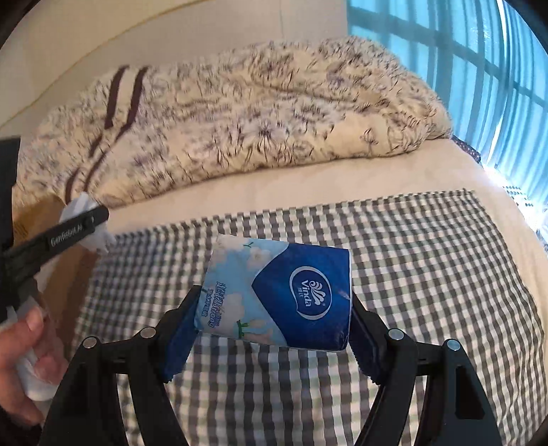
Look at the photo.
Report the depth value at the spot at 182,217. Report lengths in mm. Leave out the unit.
348

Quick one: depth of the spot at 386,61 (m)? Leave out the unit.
0.456

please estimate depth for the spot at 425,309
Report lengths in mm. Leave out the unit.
183

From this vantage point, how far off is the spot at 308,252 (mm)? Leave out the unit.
107

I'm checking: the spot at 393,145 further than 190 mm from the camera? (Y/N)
Y.

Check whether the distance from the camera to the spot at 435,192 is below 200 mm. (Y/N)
N.

